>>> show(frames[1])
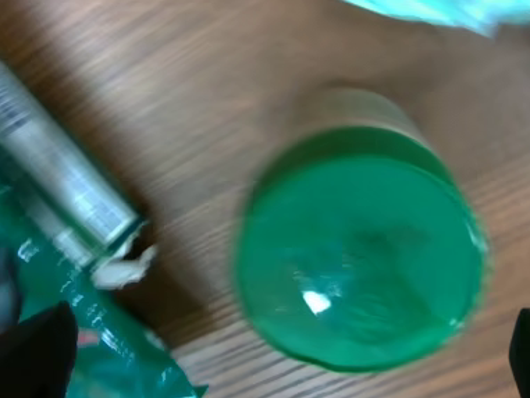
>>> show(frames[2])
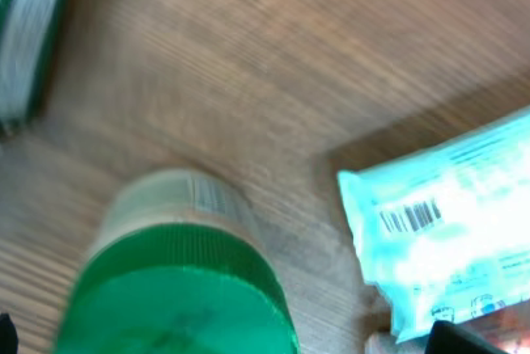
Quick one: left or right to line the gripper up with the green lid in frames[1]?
Right
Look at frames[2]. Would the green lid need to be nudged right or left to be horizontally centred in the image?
Right
